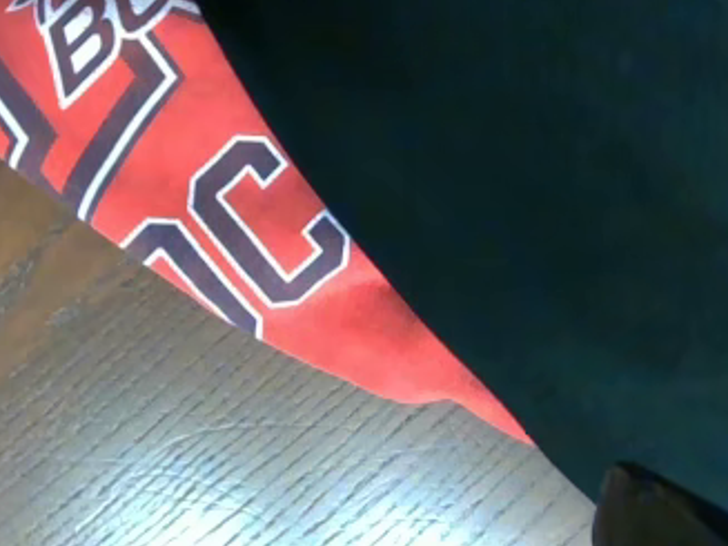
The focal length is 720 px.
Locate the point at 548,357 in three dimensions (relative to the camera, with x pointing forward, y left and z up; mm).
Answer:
(223, -52, -25)

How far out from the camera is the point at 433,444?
0.763ft

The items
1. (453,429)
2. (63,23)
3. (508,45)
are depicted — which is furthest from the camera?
(453,429)

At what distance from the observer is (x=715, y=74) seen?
22.0 cm

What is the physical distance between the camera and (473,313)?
0.712 ft

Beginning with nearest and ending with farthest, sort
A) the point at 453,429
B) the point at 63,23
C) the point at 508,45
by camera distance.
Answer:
the point at 63,23 < the point at 508,45 < the point at 453,429

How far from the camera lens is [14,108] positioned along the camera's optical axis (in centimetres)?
18.5

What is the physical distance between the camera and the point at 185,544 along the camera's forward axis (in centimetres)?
22.1

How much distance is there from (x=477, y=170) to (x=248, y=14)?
0.253 ft

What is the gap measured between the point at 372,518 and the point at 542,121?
13.0cm

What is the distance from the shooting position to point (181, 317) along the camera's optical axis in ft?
0.690

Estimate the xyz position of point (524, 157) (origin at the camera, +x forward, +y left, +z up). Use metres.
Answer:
(0.213, -0.043, 0.032)

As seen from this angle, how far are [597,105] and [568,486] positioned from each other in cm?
11.8

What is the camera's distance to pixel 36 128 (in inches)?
7.38

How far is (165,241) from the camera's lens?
7.79 inches

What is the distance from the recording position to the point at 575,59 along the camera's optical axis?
0.212m

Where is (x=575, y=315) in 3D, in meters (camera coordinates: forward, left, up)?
(0.222, -0.059, -0.012)

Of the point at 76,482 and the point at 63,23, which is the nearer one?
the point at 63,23

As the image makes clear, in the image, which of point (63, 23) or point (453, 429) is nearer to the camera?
point (63, 23)

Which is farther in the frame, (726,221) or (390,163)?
(726,221)

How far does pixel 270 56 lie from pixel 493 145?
6.7cm

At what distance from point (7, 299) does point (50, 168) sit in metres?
0.042

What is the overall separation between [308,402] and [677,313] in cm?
11.0
